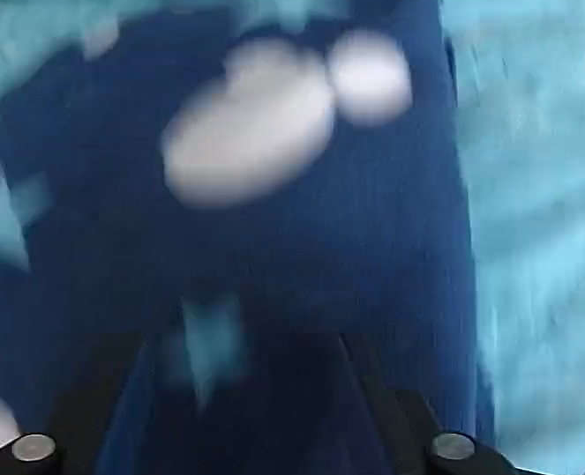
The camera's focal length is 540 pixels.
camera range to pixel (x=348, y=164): 18.2 centimetres
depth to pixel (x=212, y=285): 17.3 centimetres
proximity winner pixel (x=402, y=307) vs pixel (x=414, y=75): pixel (x=402, y=307)
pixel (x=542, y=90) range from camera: 21.9 centimetres
